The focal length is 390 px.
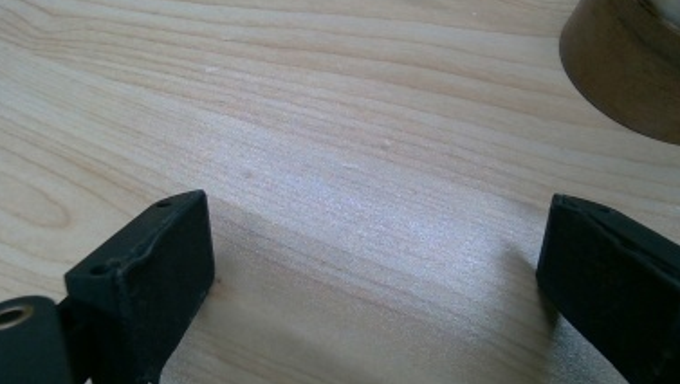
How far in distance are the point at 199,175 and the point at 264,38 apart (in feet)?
0.188

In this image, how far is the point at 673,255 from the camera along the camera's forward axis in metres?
0.062

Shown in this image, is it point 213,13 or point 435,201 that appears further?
point 213,13

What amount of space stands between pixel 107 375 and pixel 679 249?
9.5 centimetres

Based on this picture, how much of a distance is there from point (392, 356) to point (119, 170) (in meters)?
0.092

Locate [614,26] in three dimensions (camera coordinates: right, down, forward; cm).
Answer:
(7.8, -4.7, 11.1)

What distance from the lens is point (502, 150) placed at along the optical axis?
11.8cm

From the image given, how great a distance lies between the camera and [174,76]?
0.132 meters

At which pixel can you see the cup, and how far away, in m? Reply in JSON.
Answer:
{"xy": [650, 69], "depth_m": 0.107}

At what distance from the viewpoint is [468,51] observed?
0.136 metres

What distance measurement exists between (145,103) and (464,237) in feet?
0.350

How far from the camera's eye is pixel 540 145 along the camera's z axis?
0.389 feet

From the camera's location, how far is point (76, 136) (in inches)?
4.76

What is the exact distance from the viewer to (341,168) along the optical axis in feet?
0.378

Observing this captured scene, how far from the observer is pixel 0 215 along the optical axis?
4.29 inches

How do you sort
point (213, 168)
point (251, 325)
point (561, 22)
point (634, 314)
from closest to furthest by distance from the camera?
point (634, 314) < point (251, 325) < point (213, 168) < point (561, 22)

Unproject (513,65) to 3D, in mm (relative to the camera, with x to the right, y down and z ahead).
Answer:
(59, -43, 133)

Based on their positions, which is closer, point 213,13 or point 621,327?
point 621,327
